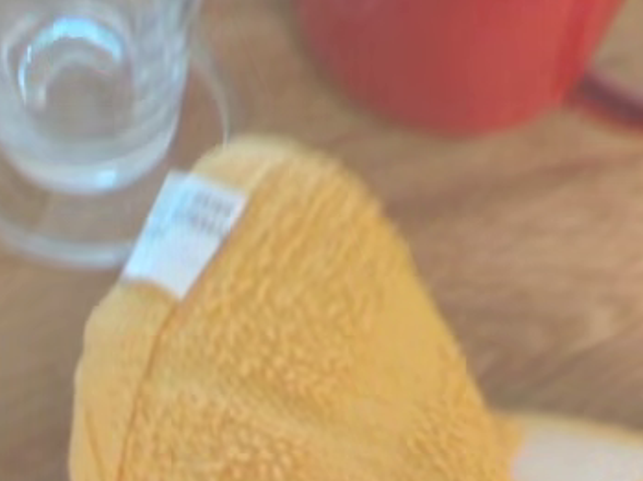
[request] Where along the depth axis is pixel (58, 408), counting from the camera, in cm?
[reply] 25 centimeters.
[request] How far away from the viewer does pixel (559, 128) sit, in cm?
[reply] 29 centimeters.
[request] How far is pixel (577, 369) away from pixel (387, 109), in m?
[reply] 0.08 meters.
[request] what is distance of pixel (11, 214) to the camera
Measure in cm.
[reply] 26 centimeters.
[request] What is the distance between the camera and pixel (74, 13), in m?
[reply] 0.20 meters.
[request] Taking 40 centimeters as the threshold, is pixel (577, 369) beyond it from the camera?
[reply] Nope.
